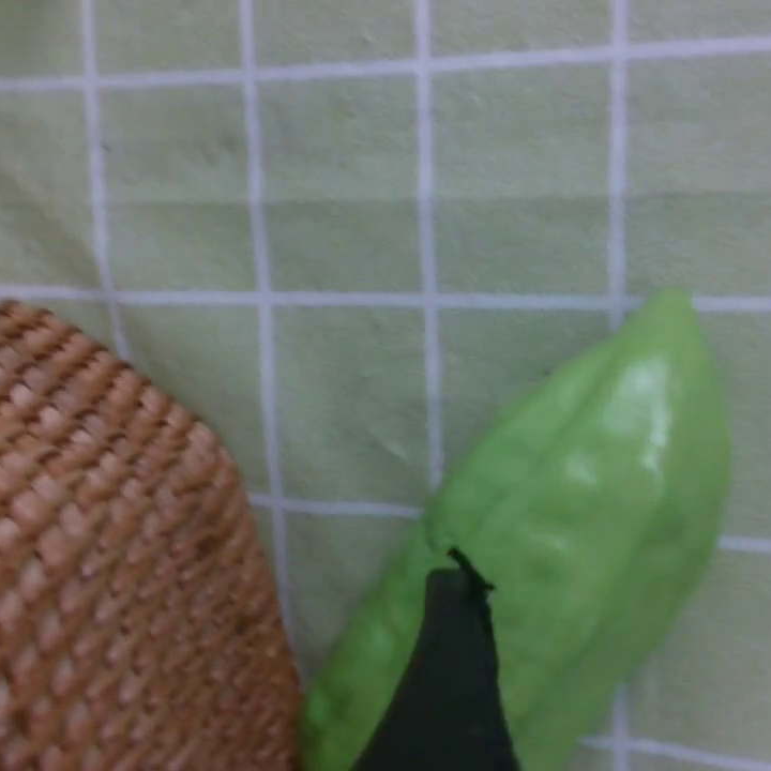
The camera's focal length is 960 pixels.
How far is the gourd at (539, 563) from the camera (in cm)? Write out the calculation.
Actual size ≈ 4.9 cm
Endpoints: (437, 492), (657, 646)
Size in pixels = √((657 − 437)² + (646 − 492)²) = 269 px
Depth = focal length × actual size / size in pixels = 960 × 4.9 / 269 = 17.5 cm
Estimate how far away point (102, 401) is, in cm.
20.9
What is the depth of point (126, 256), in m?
0.23
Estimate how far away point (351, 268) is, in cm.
21.2
